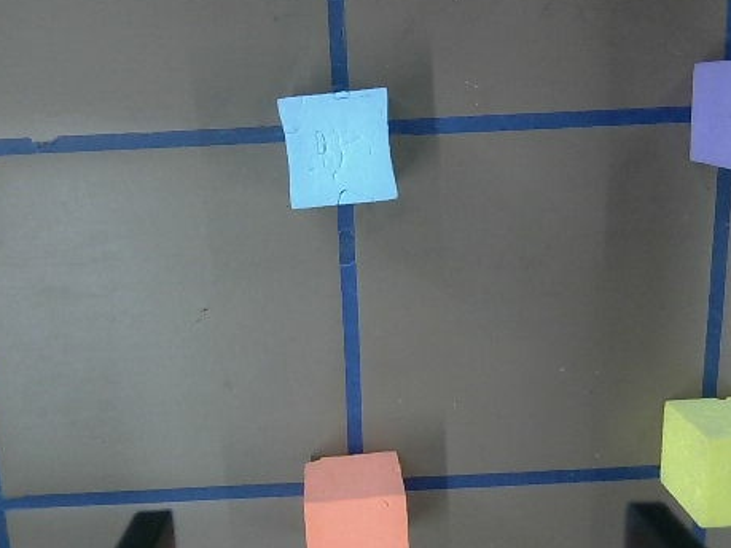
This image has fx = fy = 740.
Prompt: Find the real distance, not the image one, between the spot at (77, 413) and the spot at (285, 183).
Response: 20.5 cm

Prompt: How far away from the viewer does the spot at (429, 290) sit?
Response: 47.5 cm

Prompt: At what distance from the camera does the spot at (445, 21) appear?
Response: 43.7 cm

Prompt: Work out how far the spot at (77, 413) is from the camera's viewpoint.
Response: 48.4 cm

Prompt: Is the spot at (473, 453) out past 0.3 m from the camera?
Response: yes

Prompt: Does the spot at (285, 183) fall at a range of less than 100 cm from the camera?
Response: yes

